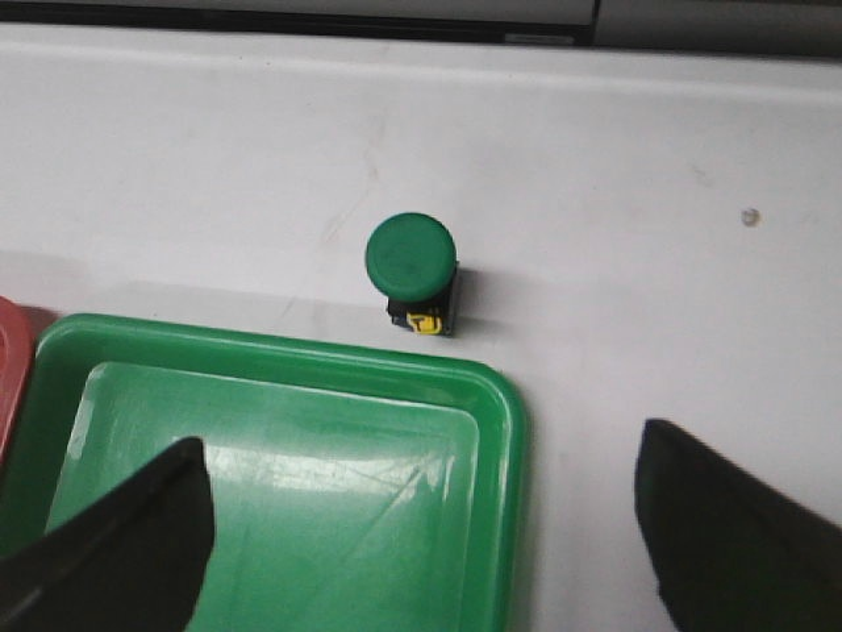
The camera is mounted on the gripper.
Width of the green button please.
37 mm
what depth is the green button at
268 mm
